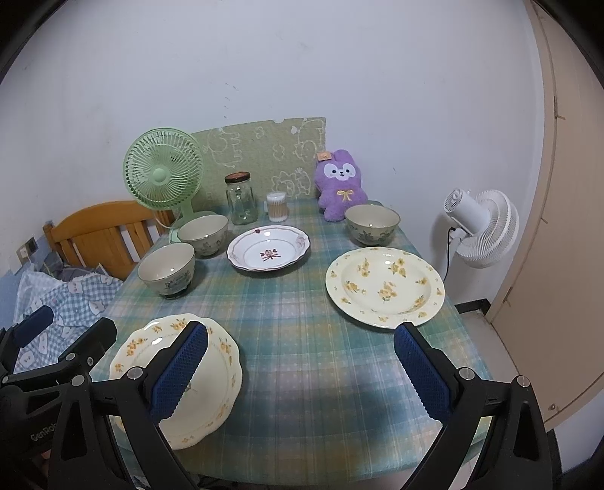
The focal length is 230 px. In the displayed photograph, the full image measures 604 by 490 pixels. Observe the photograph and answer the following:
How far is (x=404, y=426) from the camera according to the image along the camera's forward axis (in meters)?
0.200

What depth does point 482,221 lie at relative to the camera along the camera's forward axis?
1.883 ft

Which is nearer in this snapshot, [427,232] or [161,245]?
[161,245]

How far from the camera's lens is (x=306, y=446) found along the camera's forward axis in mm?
196

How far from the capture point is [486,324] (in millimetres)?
1059

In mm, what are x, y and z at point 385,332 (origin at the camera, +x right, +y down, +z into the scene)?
(128, 112, 323)

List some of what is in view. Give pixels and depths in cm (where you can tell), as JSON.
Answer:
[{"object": "green fan", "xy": [162, 171], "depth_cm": 44.2}, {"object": "red motif", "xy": [270, 255], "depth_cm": 50.5}, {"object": "glass jar", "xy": [241, 200]}, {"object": "purple plush", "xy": [342, 186], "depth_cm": 60.3}, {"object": "white fan", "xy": [479, 226], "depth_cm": 58.4}, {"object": "cotton swab tub", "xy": [277, 207], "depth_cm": 62.7}]

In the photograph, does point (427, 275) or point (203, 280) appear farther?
point (203, 280)

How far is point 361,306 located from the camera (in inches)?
13.08

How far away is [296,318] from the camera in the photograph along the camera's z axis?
362 millimetres

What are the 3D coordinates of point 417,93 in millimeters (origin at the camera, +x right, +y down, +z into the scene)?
(377, -531, 536)

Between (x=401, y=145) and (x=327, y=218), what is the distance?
36.7 centimetres

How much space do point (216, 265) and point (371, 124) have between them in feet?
1.983

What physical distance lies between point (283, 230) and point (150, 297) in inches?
13.37

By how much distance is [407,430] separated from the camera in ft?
0.639

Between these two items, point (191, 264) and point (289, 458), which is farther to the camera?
point (191, 264)

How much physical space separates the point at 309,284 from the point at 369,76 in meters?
0.634

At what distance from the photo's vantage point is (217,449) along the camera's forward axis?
0.189 metres
